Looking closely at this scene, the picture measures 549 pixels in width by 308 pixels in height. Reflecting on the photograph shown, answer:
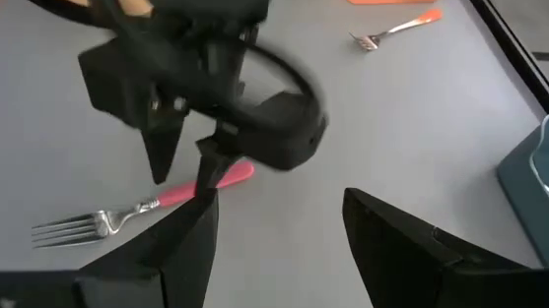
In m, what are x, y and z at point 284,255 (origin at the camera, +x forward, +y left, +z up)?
(0.289, -0.008, -0.091)

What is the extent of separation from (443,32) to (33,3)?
569 mm

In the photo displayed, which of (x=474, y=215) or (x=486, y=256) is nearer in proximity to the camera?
(x=486, y=256)

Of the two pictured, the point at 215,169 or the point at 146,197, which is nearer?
the point at 215,169

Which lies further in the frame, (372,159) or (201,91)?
(372,159)

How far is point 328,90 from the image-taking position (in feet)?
1.292

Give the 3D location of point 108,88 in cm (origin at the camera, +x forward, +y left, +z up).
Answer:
(15.8, 8.5, 3.4)

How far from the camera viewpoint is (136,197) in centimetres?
29.0

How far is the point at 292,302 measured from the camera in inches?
10.69

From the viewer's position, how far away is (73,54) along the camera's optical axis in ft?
1.159

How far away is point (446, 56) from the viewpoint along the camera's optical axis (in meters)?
0.464

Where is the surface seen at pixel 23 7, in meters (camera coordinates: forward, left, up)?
(0.376, 0.314, 0.183)

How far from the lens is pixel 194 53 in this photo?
17.1 cm

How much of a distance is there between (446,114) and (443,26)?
0.178 metres

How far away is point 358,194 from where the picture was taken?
0.335 ft

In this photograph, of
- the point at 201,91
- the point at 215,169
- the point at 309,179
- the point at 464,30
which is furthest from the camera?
the point at 464,30

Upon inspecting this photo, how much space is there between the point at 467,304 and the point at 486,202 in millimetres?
355

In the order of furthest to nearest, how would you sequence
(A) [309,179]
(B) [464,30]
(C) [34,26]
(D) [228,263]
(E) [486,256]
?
1. (B) [464,30]
2. (C) [34,26]
3. (A) [309,179]
4. (D) [228,263]
5. (E) [486,256]

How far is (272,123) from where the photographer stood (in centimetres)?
18.4

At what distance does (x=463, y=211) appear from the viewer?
0.345 m

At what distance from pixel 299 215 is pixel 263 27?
0.853 ft

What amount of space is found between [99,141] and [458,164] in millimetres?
390

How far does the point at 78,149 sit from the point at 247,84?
0.193 metres
